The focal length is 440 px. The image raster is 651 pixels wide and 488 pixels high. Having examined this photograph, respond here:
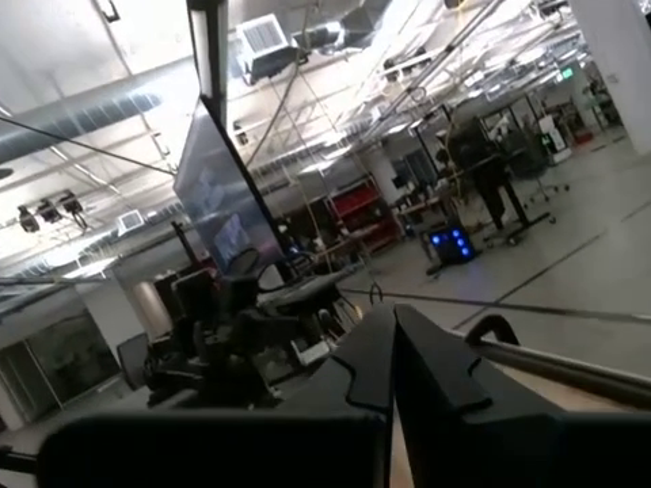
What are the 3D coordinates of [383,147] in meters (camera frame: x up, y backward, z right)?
(1.238, -5.624, 0.744)

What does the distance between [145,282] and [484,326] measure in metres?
5.14

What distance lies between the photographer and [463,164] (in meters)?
4.84

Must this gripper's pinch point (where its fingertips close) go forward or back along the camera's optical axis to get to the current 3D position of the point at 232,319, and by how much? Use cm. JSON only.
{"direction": "forward", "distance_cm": 52.7}

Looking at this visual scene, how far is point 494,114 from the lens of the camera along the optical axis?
5.46 meters

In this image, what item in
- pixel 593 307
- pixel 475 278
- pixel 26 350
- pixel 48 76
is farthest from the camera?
pixel 26 350

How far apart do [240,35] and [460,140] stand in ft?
8.24

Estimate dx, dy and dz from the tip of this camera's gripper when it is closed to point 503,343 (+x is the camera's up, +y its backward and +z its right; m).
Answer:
(-0.125, -0.517, 0.242)

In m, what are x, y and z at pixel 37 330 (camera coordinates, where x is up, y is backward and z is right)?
(-0.956, -5.061, -3.188)

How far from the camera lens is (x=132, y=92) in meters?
3.67

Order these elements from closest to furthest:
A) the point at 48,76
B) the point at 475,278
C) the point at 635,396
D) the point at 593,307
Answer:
the point at 635,396
the point at 593,307
the point at 48,76
the point at 475,278

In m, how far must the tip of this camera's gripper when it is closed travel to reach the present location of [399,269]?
5.85

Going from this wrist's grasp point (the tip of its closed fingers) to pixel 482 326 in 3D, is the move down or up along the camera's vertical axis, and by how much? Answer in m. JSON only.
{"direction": "down", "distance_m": 0.108}

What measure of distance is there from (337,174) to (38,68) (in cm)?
318.5

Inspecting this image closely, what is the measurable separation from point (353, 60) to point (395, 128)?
963 mm

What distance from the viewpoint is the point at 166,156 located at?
488.8 centimetres

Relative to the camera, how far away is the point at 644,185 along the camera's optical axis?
436.9cm

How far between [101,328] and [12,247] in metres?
1.27

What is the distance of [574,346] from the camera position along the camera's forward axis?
7.503 feet

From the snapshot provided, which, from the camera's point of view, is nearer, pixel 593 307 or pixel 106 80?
pixel 593 307

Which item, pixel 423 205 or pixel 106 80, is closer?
pixel 106 80

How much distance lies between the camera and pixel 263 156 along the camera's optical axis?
17.713ft

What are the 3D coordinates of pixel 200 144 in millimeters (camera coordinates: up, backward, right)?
(268, -1209, -335)

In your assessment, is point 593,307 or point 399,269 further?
point 399,269

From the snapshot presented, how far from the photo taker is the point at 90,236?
201.14 inches

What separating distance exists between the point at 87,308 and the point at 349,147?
3.60 metres

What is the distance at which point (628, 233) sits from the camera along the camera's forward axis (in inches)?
134.21
